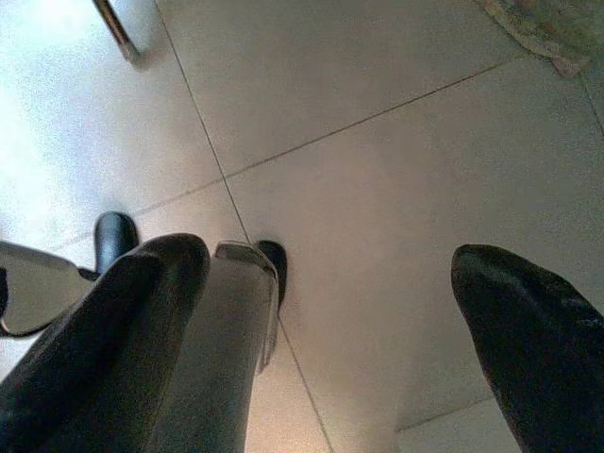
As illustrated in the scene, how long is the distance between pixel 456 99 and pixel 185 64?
1.427ft

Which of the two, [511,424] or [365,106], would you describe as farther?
[365,106]

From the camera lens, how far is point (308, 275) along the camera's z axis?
2.037 feet

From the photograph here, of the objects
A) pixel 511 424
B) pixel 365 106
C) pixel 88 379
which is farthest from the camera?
pixel 365 106

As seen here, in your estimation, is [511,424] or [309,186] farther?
[309,186]

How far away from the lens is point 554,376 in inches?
2.53

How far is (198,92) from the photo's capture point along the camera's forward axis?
0.61m

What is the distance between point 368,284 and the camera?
619 millimetres

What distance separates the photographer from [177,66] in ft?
2.00

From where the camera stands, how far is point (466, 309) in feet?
0.31

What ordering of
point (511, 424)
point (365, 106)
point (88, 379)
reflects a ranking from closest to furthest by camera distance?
point (88, 379) < point (511, 424) < point (365, 106)

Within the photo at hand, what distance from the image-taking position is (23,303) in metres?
0.35

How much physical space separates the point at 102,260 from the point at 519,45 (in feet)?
2.44

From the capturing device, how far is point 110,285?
68 mm

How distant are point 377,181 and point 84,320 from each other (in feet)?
1.89

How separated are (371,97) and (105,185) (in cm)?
45.4

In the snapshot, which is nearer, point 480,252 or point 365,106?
point 480,252

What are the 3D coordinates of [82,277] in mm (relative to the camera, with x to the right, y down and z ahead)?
(-239, 61, 414)

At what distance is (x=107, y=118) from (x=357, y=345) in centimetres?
55.2

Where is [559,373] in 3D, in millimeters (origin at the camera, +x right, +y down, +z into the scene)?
(42, 25, 63)

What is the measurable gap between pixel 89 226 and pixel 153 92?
0.24 m

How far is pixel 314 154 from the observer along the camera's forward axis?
61.0 centimetres

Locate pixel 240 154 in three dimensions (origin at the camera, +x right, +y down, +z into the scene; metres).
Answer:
(-0.100, -0.109, 0.614)
